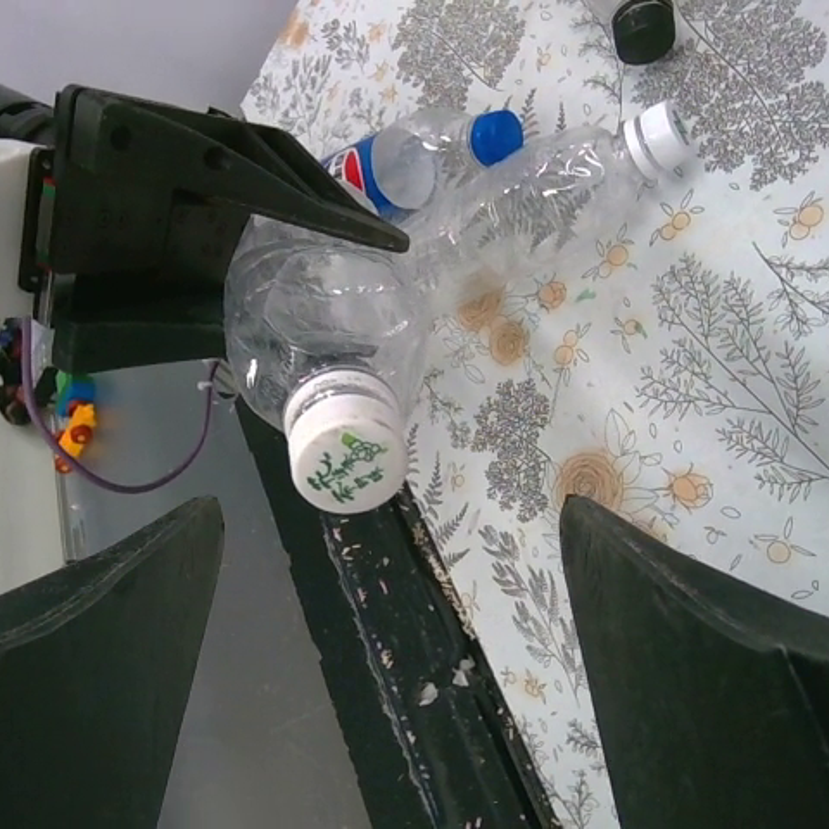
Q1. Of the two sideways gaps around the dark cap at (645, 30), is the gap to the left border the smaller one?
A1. no

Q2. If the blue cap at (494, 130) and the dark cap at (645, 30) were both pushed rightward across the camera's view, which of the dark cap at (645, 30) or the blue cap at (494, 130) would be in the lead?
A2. the dark cap

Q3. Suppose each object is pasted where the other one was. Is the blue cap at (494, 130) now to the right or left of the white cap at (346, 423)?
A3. left

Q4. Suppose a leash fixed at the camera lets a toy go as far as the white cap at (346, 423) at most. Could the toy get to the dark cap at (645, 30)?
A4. no

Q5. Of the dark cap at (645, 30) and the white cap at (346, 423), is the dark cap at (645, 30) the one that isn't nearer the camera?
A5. yes

